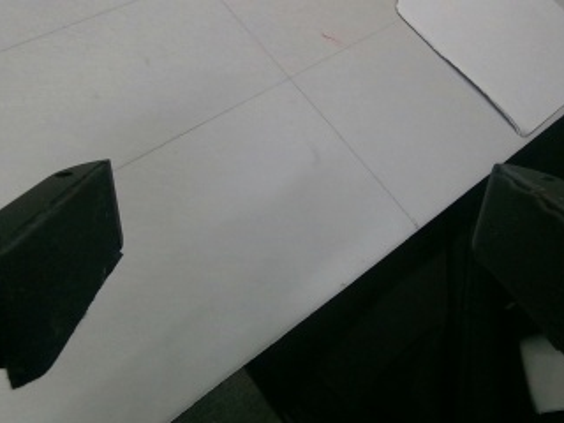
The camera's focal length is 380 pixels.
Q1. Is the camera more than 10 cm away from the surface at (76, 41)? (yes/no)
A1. yes

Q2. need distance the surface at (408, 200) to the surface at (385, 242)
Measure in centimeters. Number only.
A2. 2.7

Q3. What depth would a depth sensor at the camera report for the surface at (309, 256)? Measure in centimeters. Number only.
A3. 17.6

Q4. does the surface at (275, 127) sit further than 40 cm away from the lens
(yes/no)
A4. no

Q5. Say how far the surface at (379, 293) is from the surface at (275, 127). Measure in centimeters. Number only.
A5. 9.7

